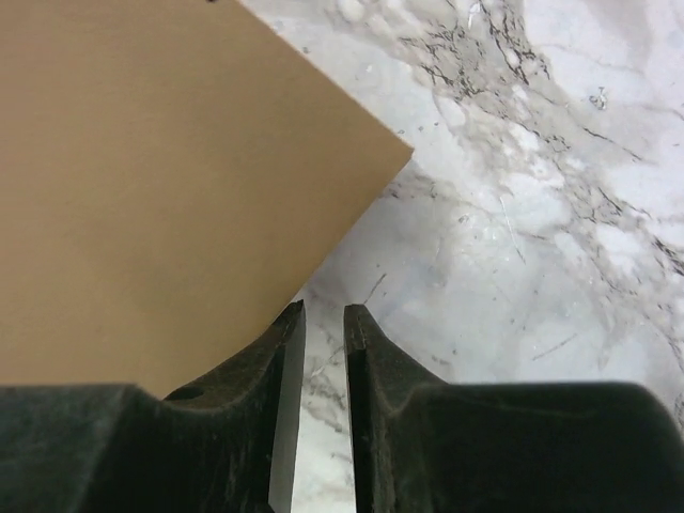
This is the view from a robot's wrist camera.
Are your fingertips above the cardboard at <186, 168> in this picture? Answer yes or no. No.
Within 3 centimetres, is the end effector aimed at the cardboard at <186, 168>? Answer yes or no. No.
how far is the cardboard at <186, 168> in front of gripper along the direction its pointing 1.9 centimetres.
